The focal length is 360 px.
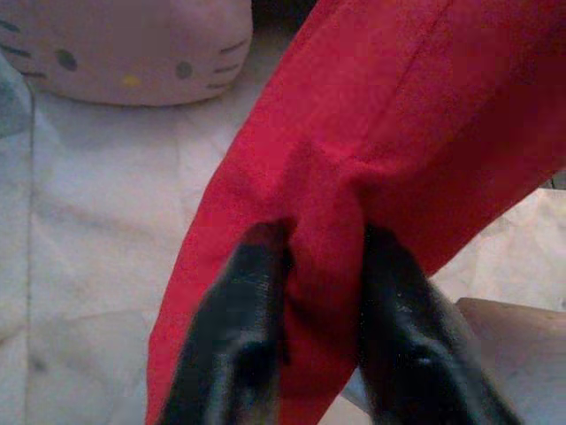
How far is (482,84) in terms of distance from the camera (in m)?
0.069

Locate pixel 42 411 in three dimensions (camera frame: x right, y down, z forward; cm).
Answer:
(-38.1, 31.5, 56.3)

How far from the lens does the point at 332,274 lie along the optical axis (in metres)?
0.068

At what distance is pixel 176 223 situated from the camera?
2.271 feet

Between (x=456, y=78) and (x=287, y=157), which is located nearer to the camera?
(x=456, y=78)

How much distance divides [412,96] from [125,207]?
0.688 m

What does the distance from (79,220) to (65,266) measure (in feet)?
0.281

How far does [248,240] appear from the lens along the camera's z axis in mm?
73

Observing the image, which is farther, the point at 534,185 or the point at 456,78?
the point at 534,185

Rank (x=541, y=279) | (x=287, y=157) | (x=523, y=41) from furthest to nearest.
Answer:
(x=541, y=279) → (x=287, y=157) → (x=523, y=41)

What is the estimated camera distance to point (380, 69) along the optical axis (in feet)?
0.242

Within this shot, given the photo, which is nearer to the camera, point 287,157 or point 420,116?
point 420,116

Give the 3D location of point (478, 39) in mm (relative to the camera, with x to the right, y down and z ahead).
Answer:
(36, -32, 66)

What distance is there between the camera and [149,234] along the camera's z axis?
0.674 m

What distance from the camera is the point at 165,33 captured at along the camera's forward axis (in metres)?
0.586

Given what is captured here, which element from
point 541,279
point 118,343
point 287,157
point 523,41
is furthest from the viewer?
point 541,279

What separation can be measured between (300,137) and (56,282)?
67.2 centimetres

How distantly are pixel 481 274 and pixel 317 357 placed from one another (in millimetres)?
989

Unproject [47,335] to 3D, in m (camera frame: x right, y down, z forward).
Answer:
(-0.392, 0.205, 0.590)

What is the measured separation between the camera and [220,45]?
654mm

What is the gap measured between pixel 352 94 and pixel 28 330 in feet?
2.306

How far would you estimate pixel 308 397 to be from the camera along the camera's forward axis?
0.272ft
